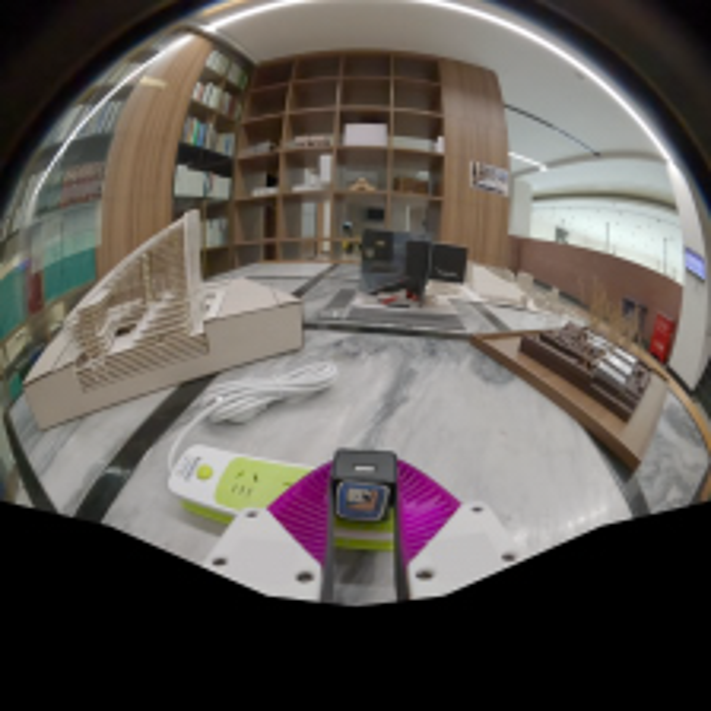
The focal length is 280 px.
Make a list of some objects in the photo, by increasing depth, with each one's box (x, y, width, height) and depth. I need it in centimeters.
- green and white power strip: [168, 444, 226, 108]; 18.3 cm
- white coiled cable: [168, 362, 172, 108]; 29.2 cm
- black computer monitor: [359, 229, 73, 66]; 78.3 cm
- white box: [175, 165, 28, 32]; 162.1 cm
- white box: [206, 175, 26, 25]; 203.4 cm
- white box: [343, 124, 44, 22]; 216.4 cm

